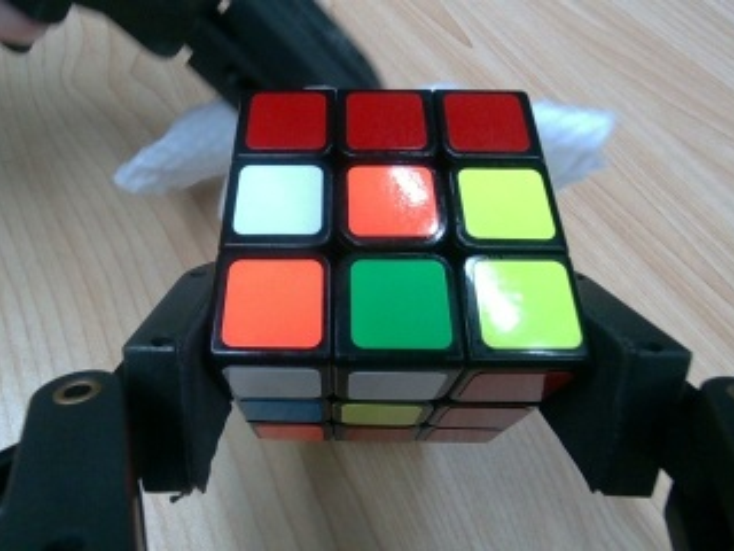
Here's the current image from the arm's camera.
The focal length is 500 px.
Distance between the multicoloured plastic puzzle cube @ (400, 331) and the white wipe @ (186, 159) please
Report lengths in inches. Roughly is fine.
Just about 3 inches.
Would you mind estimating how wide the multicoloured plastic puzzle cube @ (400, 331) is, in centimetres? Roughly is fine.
Just about 5 centimetres.
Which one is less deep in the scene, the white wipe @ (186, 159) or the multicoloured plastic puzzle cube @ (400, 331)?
Closer: the multicoloured plastic puzzle cube
